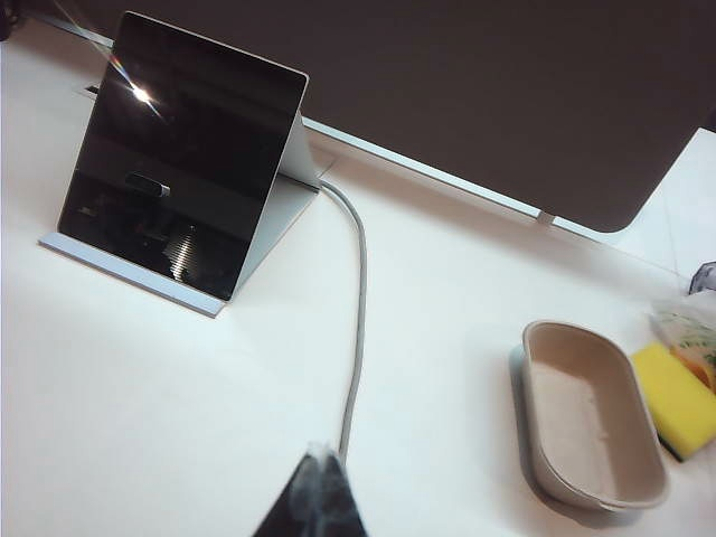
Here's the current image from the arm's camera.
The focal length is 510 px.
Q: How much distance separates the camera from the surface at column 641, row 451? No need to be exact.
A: 44 cm
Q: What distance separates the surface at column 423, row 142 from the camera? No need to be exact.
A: 74 cm
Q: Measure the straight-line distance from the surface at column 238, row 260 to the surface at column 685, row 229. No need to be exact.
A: 74 cm
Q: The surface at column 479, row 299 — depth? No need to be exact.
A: 60 cm
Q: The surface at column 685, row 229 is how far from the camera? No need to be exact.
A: 84 cm
